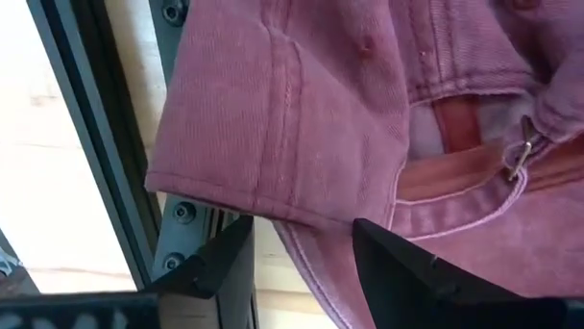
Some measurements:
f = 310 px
Prompt: Compute the up-down displacement of the maroon hat seen at 354,114 from the gripper's pointing axis in the tool frame. In mm, please.
Response: Up: 38 millimetres

Prompt: Checking alignment with the maroon hat seen at 354,114: does the arm go left or right?
Response: Right

Prompt: How far forward must the end effector still travel before its fingertips draw even with the maroon hat seen at 354,114 (mm)?
Response: 17 millimetres

